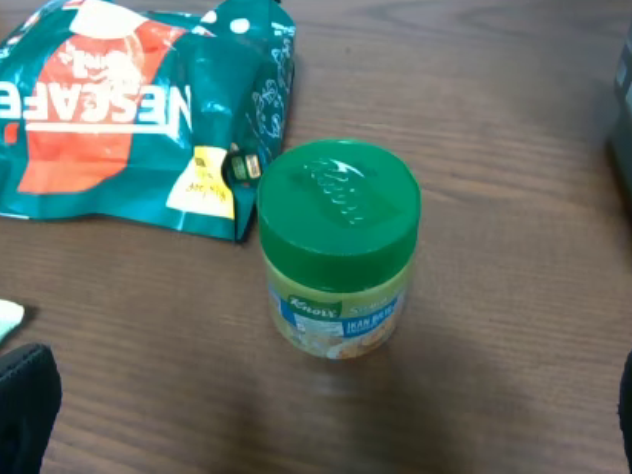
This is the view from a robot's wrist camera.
After rotating the image 360 degrees, does the green-lidded jar at 339,189 appear to the left of the green packet at 114,118?
=> no
If someone claimed the green packet at 114,118 is smaller than the green-lidded jar at 339,189, would they be in error?
=> yes
Would the green packet at 114,118 have to move leftward in the picture to reach its centre?
=> no
Relative to the green-lidded jar at 339,189, does the green packet at 114,118 belong to the background or the foreground of the shot?
=> the background
